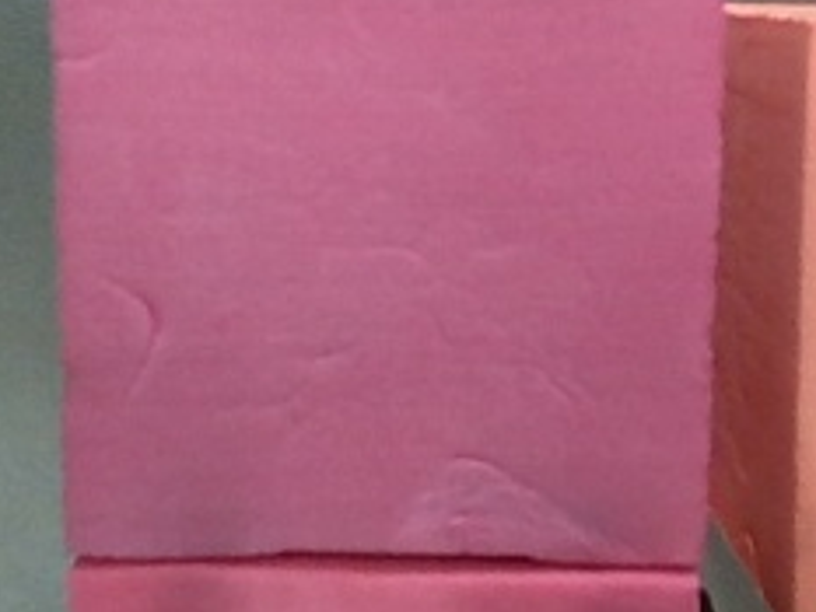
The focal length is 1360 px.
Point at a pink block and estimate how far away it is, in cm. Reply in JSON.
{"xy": [386, 183], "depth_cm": 11.5}
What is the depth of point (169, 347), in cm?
11.7
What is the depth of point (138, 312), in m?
0.12
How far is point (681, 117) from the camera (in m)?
0.11
